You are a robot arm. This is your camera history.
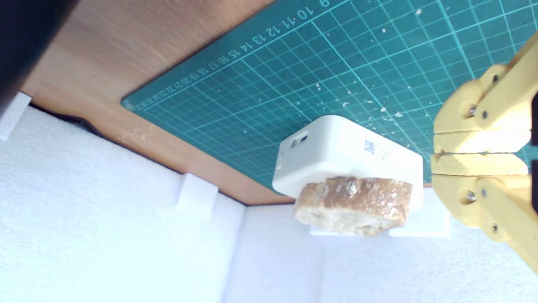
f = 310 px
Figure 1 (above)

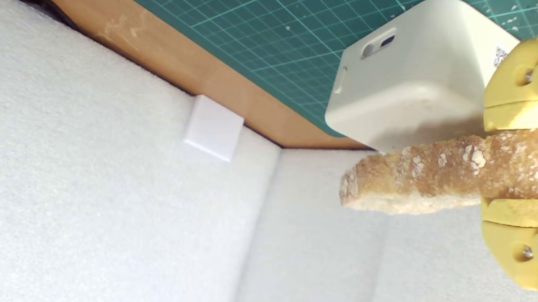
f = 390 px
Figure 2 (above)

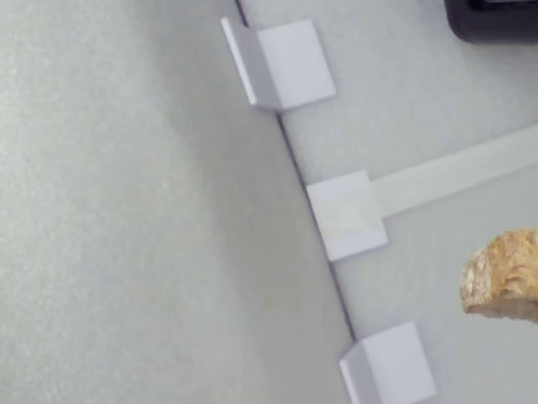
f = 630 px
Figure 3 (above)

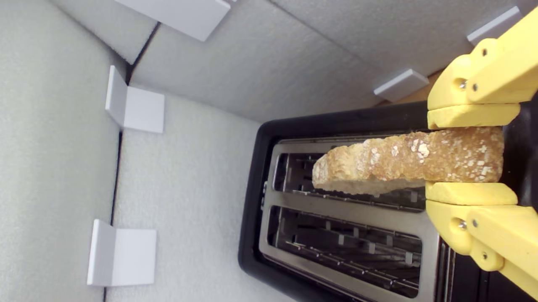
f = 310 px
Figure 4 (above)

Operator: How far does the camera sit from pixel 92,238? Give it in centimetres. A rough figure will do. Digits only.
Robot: 38
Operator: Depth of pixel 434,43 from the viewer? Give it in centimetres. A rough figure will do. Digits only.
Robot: 51
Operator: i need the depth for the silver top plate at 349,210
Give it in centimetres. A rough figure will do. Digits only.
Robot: 36
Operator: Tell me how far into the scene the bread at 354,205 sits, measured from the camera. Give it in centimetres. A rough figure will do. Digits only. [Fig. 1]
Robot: 27
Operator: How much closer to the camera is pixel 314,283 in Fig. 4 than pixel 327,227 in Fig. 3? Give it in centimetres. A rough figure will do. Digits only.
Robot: 19
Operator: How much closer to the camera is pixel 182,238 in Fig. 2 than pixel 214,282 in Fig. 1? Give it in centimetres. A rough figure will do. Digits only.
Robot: 9
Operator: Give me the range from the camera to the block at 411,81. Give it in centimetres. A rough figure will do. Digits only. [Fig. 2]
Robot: 22
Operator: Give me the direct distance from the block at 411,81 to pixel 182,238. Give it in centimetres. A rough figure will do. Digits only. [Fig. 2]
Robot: 39
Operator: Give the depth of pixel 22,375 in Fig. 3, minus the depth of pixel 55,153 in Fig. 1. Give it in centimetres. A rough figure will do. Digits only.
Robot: -13
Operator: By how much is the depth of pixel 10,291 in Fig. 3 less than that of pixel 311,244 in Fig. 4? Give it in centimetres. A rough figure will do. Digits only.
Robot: 14
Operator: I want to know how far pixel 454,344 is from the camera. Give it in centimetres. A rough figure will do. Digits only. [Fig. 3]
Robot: 58
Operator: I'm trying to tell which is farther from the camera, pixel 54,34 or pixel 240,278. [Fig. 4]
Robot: pixel 240,278
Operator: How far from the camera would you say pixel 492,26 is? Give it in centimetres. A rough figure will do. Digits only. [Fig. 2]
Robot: 23
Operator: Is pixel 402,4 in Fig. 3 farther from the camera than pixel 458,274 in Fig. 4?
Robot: Yes
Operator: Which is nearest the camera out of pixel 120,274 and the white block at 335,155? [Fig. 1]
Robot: white block at 335,155
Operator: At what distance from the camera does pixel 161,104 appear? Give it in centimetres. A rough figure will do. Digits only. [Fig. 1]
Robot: 37
